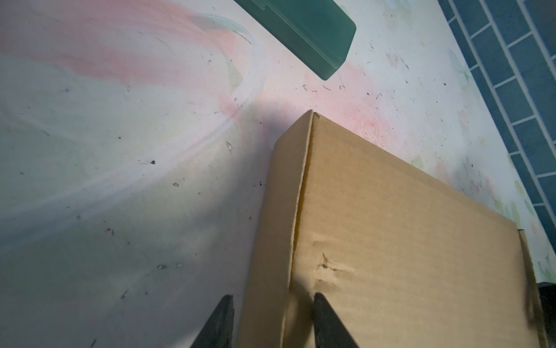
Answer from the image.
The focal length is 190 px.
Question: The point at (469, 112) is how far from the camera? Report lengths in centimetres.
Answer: 38.8 centimetres.

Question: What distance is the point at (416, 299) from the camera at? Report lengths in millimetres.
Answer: Close to 128 millimetres.

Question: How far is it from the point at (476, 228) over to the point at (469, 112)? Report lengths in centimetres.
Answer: roughly 34.3 centimetres

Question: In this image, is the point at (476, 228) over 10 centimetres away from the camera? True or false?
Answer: true

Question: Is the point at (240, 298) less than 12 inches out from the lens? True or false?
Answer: true

